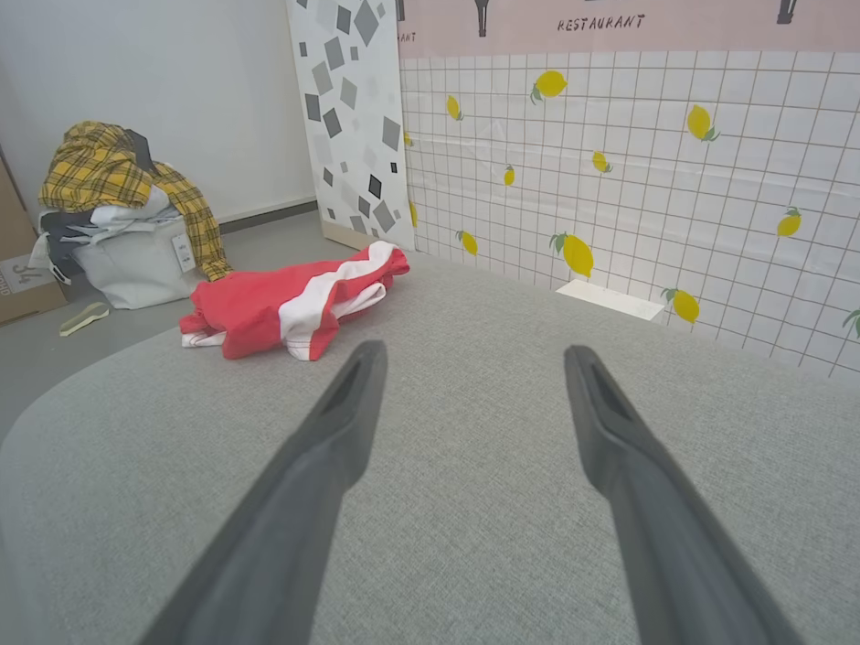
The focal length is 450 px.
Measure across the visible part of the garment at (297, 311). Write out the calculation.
Actual size ≈ 21.1 cm
Edges: (183, 336), (385, 292)
Apparent size = √((385 − 183)² + (336 − 292)²) = 207 px
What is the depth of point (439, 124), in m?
1.180
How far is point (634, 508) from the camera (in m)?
0.073
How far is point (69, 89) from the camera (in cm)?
140.3
